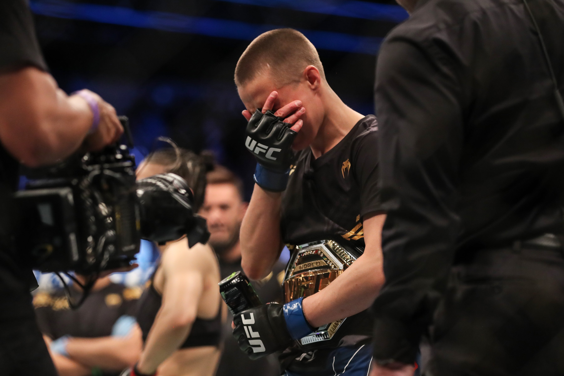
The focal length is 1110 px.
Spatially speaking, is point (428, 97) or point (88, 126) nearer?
point (428, 97)

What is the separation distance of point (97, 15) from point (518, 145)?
15.2 ft

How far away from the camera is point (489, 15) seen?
5.54ft

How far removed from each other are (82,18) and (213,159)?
4.39ft

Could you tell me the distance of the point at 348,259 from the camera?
8.57ft

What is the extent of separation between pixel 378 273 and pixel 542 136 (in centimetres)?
83

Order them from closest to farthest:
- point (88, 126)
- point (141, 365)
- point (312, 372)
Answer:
1. point (88, 126)
2. point (312, 372)
3. point (141, 365)

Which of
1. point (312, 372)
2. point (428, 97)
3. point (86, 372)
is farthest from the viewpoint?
point (86, 372)

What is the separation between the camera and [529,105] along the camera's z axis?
1.65 metres

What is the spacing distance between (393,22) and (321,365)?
4.53 metres

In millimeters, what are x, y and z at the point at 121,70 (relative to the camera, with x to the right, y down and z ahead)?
(-945, -693, 6551)

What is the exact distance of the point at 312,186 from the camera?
9.21 feet

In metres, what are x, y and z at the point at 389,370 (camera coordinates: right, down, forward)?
(0.16, 0.27, 1.65)

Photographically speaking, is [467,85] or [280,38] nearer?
[467,85]

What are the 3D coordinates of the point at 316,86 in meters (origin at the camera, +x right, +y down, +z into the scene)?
(0.09, -0.26, 2.83)

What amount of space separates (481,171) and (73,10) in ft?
14.6

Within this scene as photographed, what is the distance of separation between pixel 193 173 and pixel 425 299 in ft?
10.4

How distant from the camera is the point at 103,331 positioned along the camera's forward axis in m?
5.42

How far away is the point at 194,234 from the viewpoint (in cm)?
255

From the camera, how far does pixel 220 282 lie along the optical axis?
9.36 feet

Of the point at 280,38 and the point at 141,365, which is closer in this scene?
the point at 280,38

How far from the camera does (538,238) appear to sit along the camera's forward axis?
5.32ft

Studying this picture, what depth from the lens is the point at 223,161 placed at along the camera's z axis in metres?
8.03
